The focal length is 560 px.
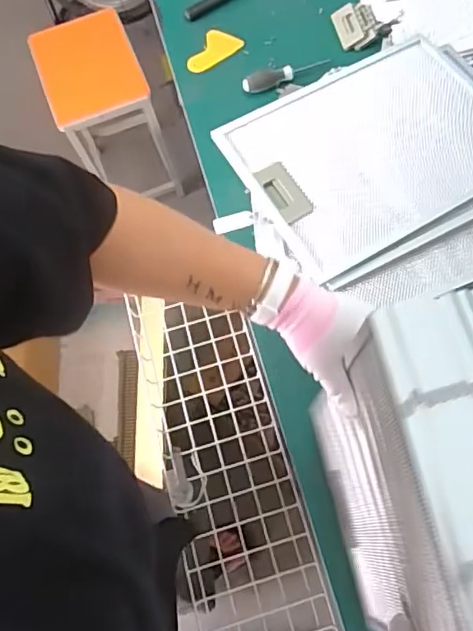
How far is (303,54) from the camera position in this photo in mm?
966

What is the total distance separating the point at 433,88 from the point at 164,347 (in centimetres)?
59.7

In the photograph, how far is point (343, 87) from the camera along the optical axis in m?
0.74

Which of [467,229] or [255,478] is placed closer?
[467,229]

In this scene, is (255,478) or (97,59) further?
(97,59)

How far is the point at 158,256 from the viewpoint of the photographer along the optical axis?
1.554 ft

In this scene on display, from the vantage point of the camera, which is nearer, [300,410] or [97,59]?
[300,410]

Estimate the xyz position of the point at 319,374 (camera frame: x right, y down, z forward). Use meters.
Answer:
(0.079, 0.054, 0.510)

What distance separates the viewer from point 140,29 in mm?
1926

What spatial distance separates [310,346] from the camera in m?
0.50

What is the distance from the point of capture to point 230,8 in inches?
40.01

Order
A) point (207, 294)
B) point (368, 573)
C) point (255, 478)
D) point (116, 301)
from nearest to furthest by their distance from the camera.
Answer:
point (207, 294) < point (368, 573) < point (255, 478) < point (116, 301)

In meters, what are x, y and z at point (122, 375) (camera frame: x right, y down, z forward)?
(-0.261, 0.139, 1.331)

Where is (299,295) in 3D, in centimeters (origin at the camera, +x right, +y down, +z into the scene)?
(6.0, -1.9, 50.9)

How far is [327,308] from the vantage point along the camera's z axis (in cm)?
50.2

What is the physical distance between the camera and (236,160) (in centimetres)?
70.1

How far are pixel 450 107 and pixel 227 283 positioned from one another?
0.44 m

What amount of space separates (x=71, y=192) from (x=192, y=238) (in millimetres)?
107

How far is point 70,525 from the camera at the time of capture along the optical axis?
0.30 m

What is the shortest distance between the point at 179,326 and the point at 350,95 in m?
0.49

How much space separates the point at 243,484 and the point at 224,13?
2.737 ft

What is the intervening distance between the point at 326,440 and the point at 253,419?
27.1 cm

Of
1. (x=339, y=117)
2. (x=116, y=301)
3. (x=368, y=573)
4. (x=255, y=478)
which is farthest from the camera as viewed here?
(x=116, y=301)
